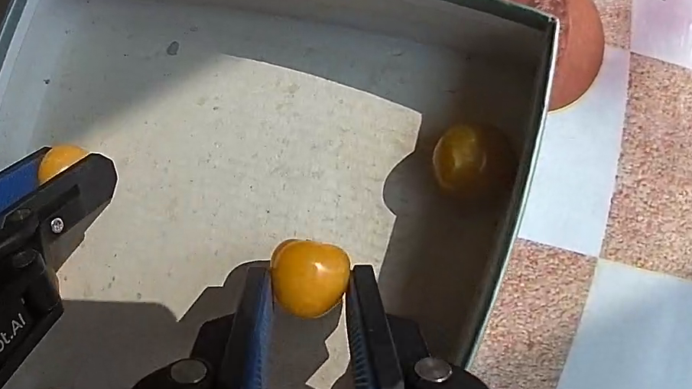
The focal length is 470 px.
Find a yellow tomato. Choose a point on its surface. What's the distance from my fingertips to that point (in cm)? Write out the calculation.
Where the fingertips would meet: pixel (310, 292), depth ≈ 12.9 cm
Yellow tomato: pixel (307, 270), depth ≈ 11.4 cm
Ahead = object depth − fingertip depth = 11.4 − 12.9 = -1.5 cm
Right of the fingertips ≈ -0.1 cm
Down from the fingertips ≈ -1.0 cm
Distance = √(ahead² + right² + down²) = √((-1.5)² + (-0.1)² + (-1.0)²) = 1.8 cm
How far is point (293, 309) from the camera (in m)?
0.116
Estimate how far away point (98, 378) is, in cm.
16.4
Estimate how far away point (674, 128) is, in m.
0.113
